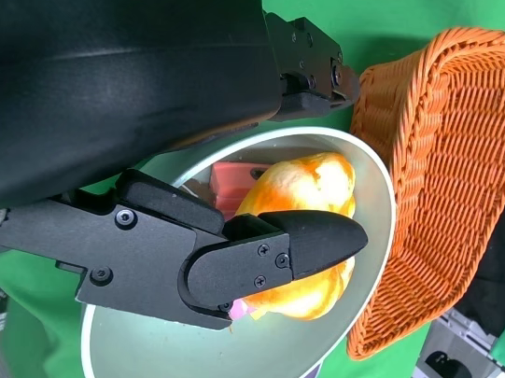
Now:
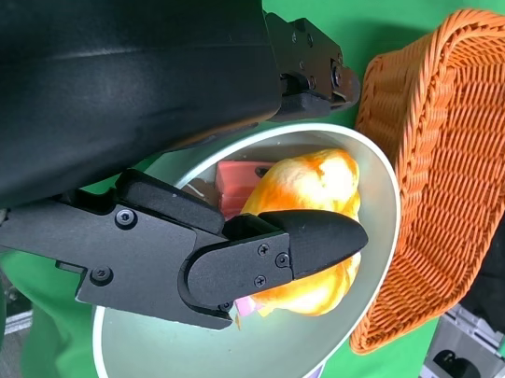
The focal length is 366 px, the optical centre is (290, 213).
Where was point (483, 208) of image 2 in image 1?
[478, 212]
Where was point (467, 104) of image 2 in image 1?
[461, 108]
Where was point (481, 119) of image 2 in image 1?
[476, 123]
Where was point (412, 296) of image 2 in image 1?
[409, 299]
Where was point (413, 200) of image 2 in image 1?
[410, 204]
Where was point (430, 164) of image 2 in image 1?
[426, 169]
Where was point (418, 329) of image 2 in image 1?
[415, 333]
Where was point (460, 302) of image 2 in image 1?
[455, 305]
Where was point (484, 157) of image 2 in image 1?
[480, 161]
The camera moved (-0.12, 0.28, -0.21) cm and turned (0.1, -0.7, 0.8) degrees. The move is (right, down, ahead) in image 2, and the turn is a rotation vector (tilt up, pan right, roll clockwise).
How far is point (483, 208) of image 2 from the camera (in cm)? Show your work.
Same point in image 1: (478, 212)
Lens distortion: small
Corrected for the turn = (478, 212) rotated by (-0.1, 0.7, -0.8) degrees = (484, 210)
Disparity in y = 210 - 208 = 2 px, too small to triangulate
Depth ≈ 38.4 cm
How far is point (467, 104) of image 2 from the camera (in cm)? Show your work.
Same point in image 1: (461, 108)
Lens distortion: small
Corrected for the turn = (461, 108) rotated by (-0.1, 0.7, -0.8) degrees = (465, 106)
Disparity in x = 465 - 467 = -2 px, too small to triangulate
Depth ≈ 36.2 cm
